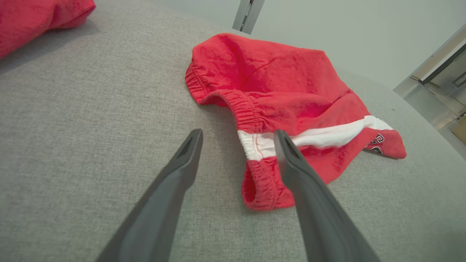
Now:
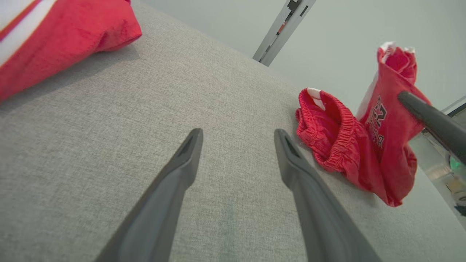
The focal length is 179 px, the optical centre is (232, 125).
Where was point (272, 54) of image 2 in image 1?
[250, 22]
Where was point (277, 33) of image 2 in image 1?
[250, 2]
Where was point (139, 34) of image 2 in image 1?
[93, 6]
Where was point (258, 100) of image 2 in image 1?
hidden
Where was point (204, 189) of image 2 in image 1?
[174, 132]
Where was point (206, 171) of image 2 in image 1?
[175, 117]
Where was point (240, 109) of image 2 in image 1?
hidden
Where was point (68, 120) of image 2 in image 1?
[35, 87]
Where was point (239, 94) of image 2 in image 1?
hidden
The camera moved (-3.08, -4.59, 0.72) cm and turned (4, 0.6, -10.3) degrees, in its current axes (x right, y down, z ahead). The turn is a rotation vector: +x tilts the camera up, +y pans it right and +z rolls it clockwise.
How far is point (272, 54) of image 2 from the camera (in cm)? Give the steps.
Same point in image 1: (250, 22)
Lens distortion: small
Corrected for the turn = (250, 22) rotated by (-4, -0.6, 10.3) degrees = (264, 43)
Parallax in y = 43 - 54 = -11 px
Pixels from centre = 43 - 125 = -82 px
Depth = (focal length * move down - pixels from centre * move ahead) / parallax = (179 * (-4.59) - (-82) * 0.72) / (-11) = (-821.61 - (-59.04)) / (-11) = -762.57 / (-11) = 69.3 cm
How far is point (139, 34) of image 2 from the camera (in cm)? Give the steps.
Same point in image 1: (93, 6)
Lens distortion: too large to triangulate
Estimated depth: about 18.6 cm
